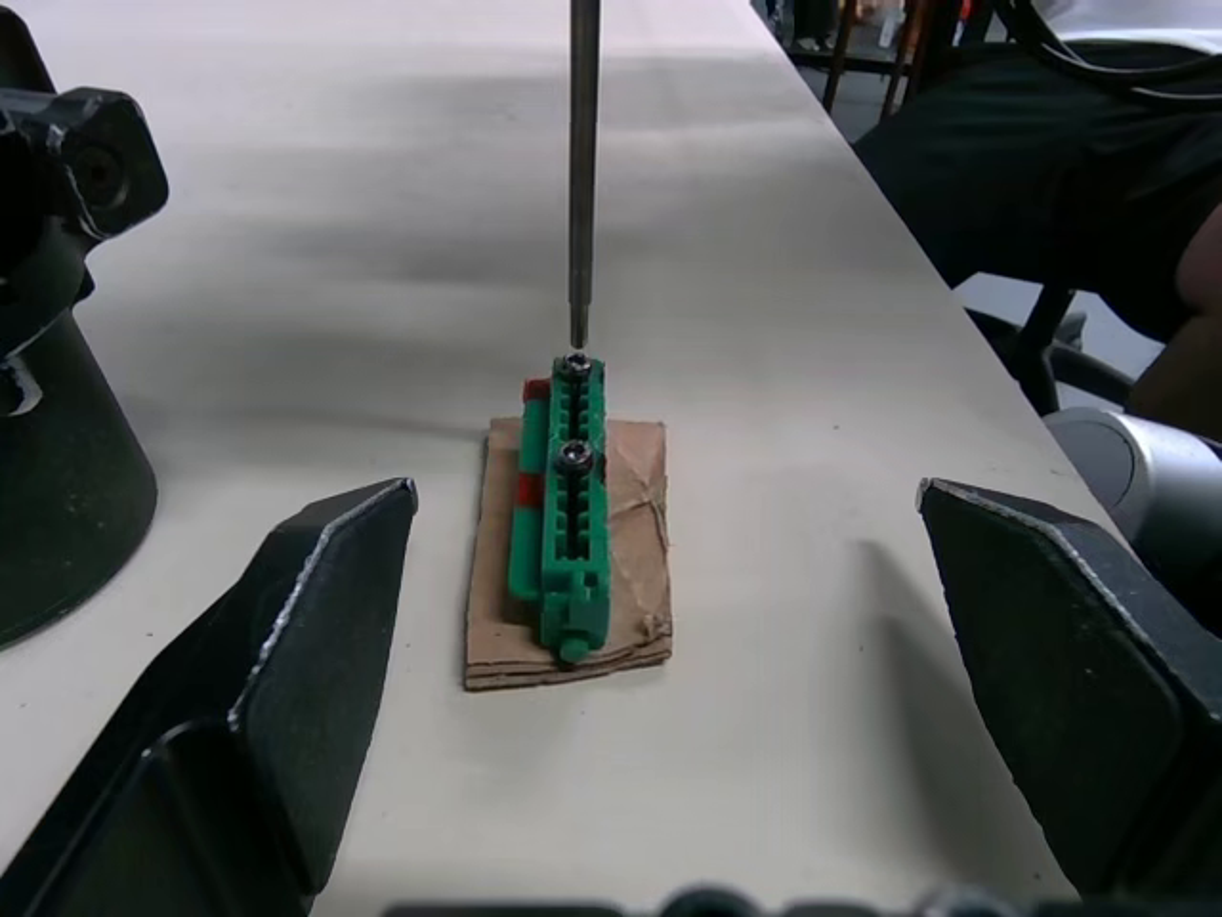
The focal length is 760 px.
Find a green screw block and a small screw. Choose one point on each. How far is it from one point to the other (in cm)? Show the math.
Green screw block: at (558, 543), depth: about 9.6 cm
Small screw: at (575, 459), depth: about 10.2 cm
Difference in the image plane: about 1.1 cm
Depth difference = 10.2 - 9.6 = 0.6 cm
Total distance = sqrt(difference in the image plane^2 + depth difference^2) = sqrt(1.1^2 + 0.6^2) = 1.3 cm
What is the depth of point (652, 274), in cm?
18.1
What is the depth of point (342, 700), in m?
0.07
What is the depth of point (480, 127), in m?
0.25
